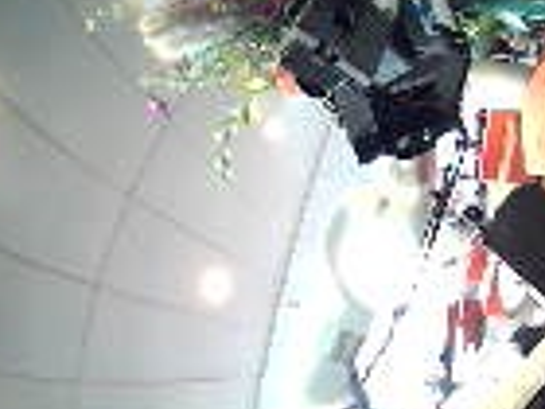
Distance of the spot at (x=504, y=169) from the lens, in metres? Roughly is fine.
Looks like 2.45 m.
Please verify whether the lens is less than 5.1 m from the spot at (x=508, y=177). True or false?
true
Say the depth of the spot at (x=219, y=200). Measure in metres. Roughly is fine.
Roughly 2.56 m.
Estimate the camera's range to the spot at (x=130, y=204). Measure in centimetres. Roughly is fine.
The depth is 188 cm.
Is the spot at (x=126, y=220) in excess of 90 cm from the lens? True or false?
true
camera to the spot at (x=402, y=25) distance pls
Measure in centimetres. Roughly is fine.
Estimated at 20 cm.
